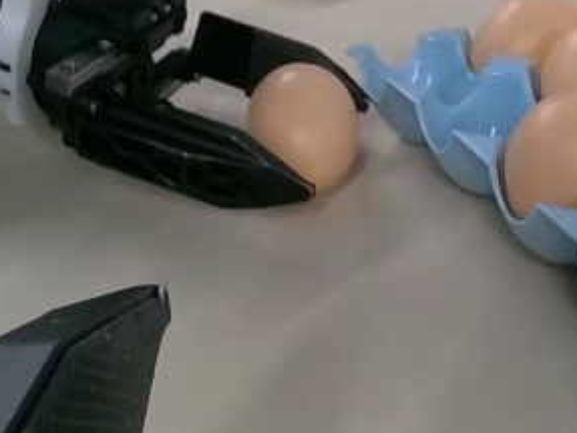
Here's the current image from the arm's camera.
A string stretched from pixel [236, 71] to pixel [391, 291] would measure 12.0 cm.
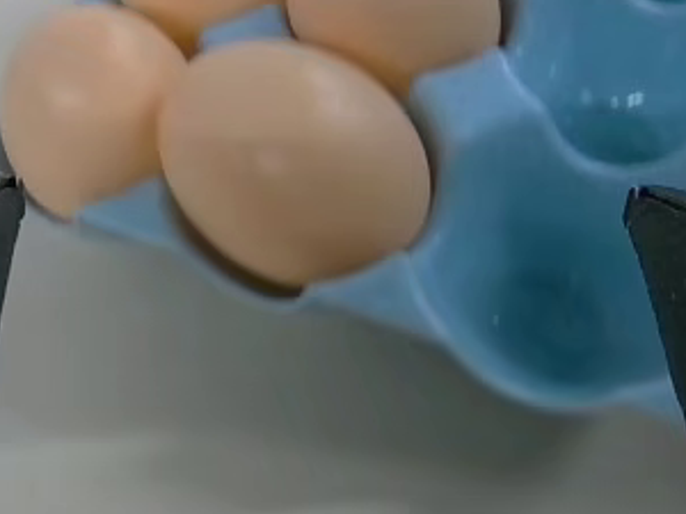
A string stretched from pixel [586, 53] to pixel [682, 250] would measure 9.1 cm.
